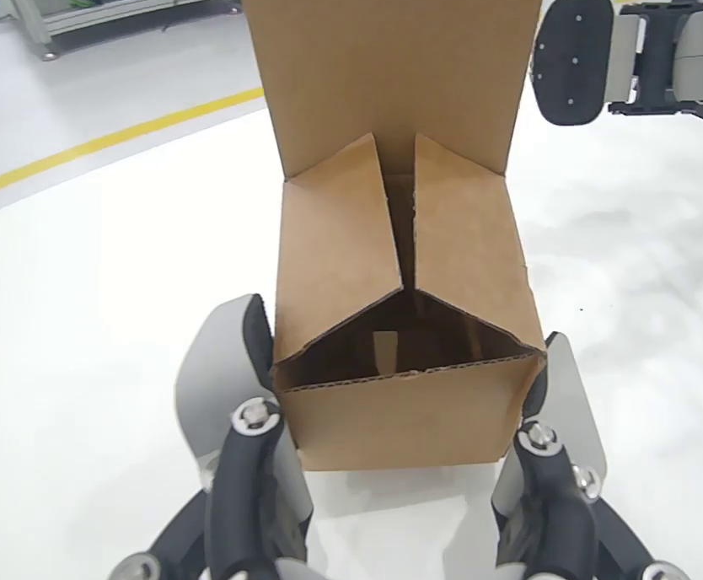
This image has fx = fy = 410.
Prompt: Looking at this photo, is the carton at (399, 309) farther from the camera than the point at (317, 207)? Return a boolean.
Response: True

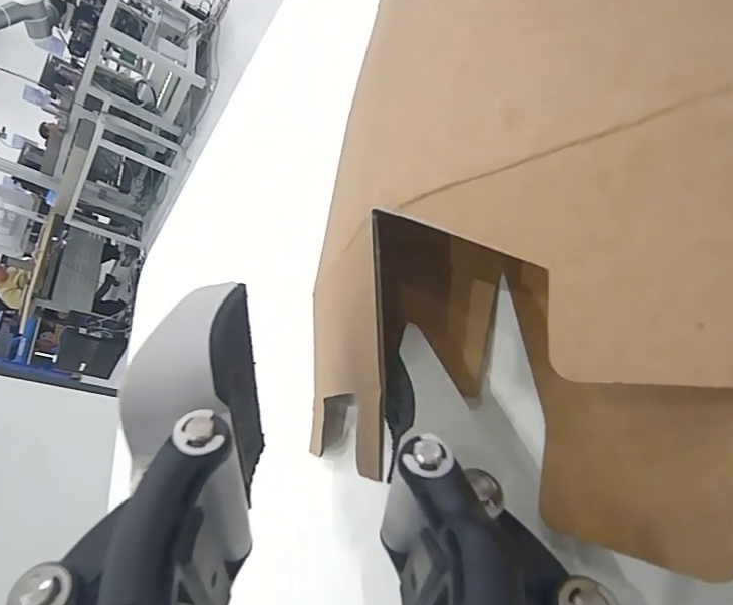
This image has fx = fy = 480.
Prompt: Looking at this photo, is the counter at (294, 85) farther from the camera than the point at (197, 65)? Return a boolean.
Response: False

